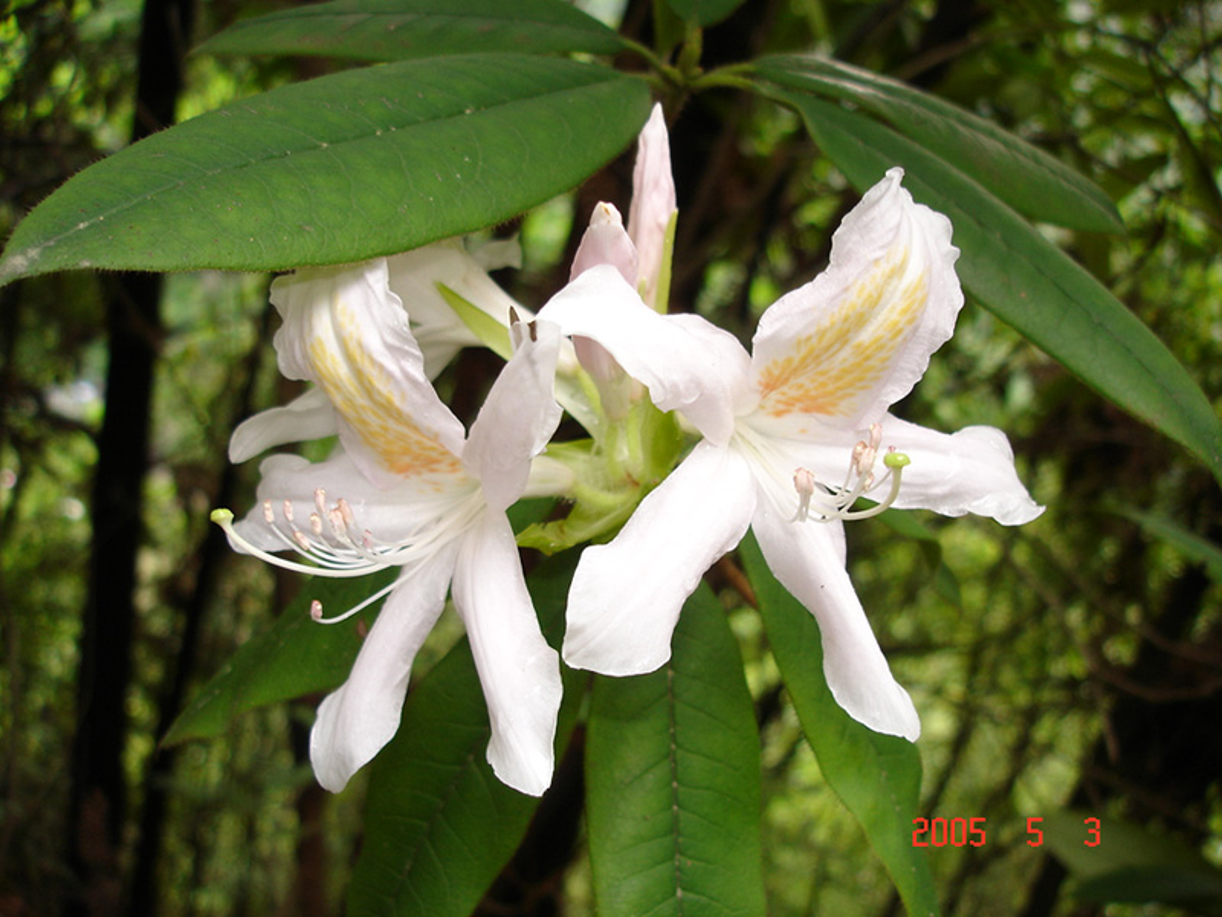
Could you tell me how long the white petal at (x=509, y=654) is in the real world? about 3.6 cm
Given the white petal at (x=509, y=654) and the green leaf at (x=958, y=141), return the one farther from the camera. the green leaf
